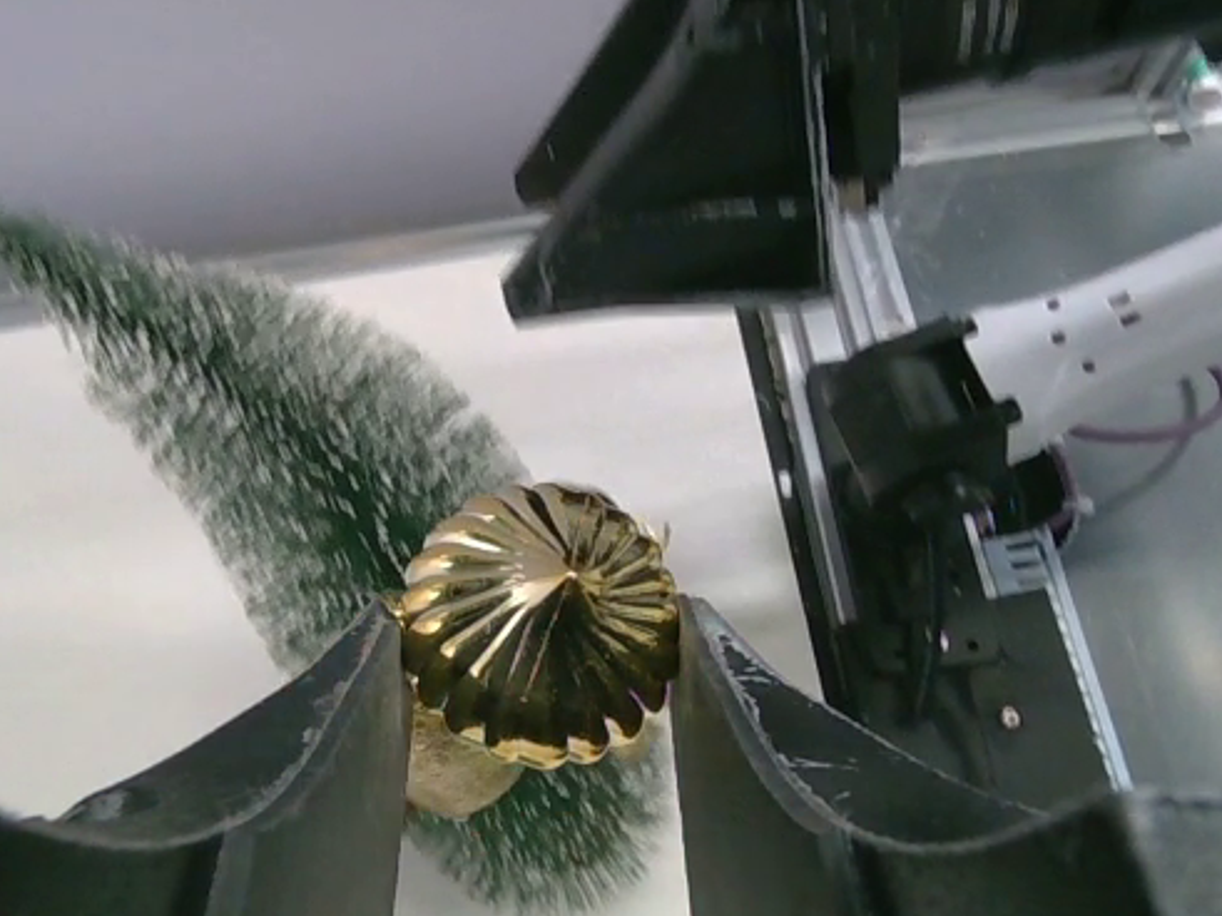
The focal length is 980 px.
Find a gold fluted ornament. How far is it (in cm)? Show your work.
Pixel: (536, 611)
Endpoints: (525, 487), (554, 764)
Size in pixels = √((554 - 525)² + (764 - 487)²) = 279 px
Actual size ≈ 4.0 cm
Depth = focal length × actual size / size in pixels = 980 × 4.0 / 279 = 14.1 cm
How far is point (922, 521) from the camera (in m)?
0.463
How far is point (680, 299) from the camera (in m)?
0.241
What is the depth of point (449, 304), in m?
0.671
